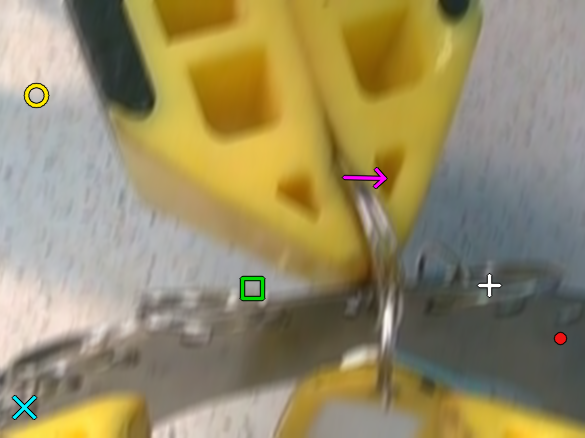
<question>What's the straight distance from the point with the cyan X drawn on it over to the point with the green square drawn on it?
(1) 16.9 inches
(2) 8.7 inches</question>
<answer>2</answer>
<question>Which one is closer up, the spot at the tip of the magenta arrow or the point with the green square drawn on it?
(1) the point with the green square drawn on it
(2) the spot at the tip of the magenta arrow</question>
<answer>2</answer>
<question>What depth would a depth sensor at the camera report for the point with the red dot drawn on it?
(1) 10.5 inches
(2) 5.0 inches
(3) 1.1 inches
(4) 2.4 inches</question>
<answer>2</answer>
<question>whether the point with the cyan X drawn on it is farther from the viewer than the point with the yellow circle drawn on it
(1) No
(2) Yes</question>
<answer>1</answer>
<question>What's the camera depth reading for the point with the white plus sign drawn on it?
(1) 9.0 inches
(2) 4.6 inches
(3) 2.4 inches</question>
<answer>2</answer>
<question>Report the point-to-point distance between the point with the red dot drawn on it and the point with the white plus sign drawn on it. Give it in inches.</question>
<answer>0.7 inches</answer>
